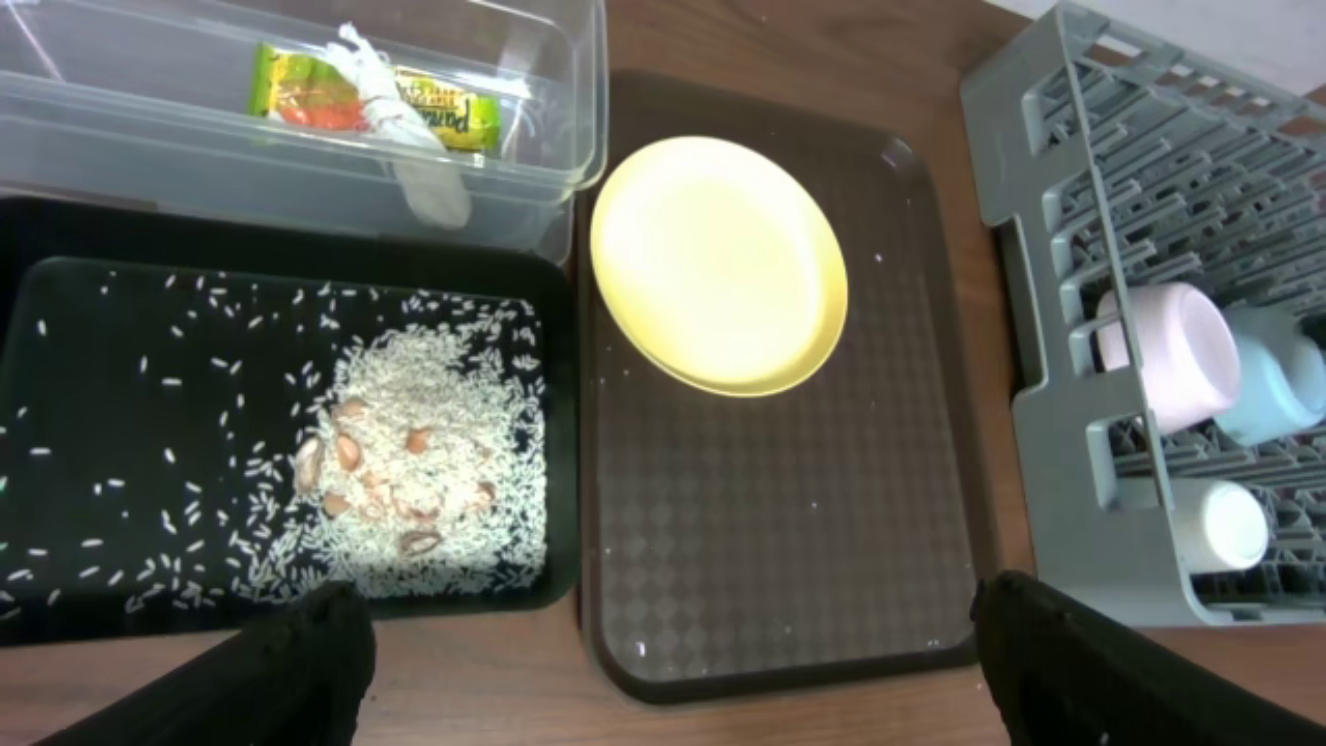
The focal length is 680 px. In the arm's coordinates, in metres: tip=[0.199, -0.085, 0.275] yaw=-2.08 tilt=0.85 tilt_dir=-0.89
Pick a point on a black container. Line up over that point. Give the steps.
Black container: pixel (75, 235)
Going straight down, the gripper lands at: (451, 598)
Error right in the image ≈ -0.187 m
Error up in the image ≈ 0.159 m
Image right, in the arm's axes = (cos(yaw), sin(yaw)) = (cos(-2.08), sin(-2.08)) = (-0.487, -0.873)
Image up, in the arm's axes = (-sin(yaw), cos(yaw)) = (0.873, -0.487)
Move = error right · image right + error up · image up = -0.187 · (-0.487, -0.873) + 0.159 · (0.873, -0.487) = (0.230, 0.086) m
Goal = tip + move = (0.199, -0.085) + (0.230, 0.086) = (0.429, 0.001) m
Distance to move = √(0.230² + 0.086²) = 0.246 m
Already lined up (within 0.02 m)? 0.246 ≥ 0.02, so no
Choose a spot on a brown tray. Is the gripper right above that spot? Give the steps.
Brown tray: pixel (790, 537)
Going straight down, the gripper lands at: (451, 598)
Error right in the image ≈ 0.200 m
Error up in the image ≈ 0.037 m
Image right, in the arm's axes = (cos(yaw), sin(yaw)) = (cos(-2.08), sin(-2.08)) = (-0.487, -0.873)
Image up, in the arm's axes = (-sin(yaw), cos(yaw)) = (0.873, -0.487)
Move = error right · image right + error up · image up = 0.200 · (-0.487, -0.873) + 0.037 · (0.873, -0.487) = (-0.065, -0.193) m
Goal = tip + move = (0.199, -0.085) + (-0.065, -0.193) = (0.134, -0.278) m
Distance to move = √((-0.065)² + (-0.193)²) = 0.204 m
Lined up (within 0.02 m)? 0.204 ≥ 0.02, so no
